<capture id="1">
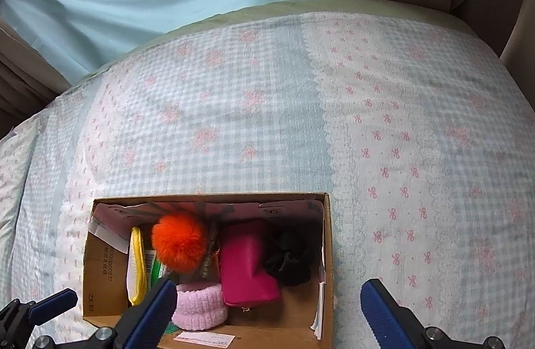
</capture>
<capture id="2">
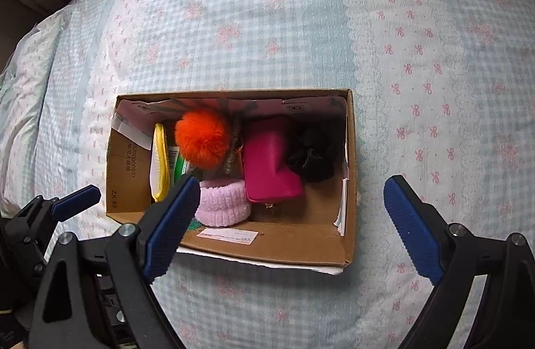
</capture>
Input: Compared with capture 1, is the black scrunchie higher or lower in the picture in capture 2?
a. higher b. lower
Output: a. higher
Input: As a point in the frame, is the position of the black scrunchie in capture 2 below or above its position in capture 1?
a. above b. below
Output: a. above
